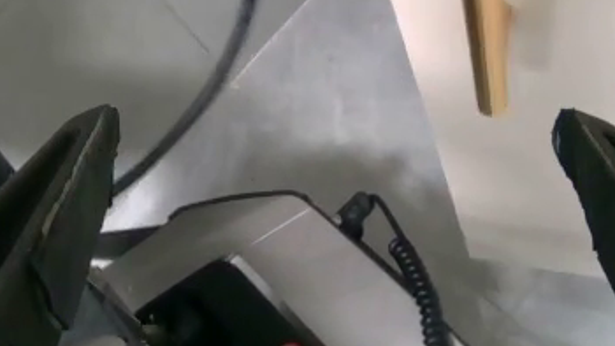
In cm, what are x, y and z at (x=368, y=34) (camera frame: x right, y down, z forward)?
(9.6, -22.4, 90.7)

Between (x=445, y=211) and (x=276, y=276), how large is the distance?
24.9 centimetres

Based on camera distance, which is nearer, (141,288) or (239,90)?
(141,288)

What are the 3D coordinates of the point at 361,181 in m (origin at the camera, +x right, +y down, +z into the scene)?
(0.078, 0.011, 0.844)

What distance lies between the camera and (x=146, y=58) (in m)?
0.836

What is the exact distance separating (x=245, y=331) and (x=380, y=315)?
0.164 meters

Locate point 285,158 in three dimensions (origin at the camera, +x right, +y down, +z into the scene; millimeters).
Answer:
(-35, -24, 895)

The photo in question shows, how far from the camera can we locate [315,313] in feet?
2.363

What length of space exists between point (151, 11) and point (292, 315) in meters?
0.455

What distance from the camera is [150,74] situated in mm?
861

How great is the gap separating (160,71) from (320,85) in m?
0.251

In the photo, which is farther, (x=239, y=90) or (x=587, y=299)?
(x=239, y=90)

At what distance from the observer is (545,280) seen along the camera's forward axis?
2.389ft

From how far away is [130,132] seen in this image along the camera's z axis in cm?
90.5

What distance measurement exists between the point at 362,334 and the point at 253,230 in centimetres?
18.4

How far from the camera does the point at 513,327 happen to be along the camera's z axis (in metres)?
0.726

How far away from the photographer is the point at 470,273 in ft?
2.499

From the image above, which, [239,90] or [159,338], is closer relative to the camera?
[159,338]

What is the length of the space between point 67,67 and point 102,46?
0.179 feet

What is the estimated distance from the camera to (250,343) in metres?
0.684

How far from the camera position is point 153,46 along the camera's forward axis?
832 millimetres
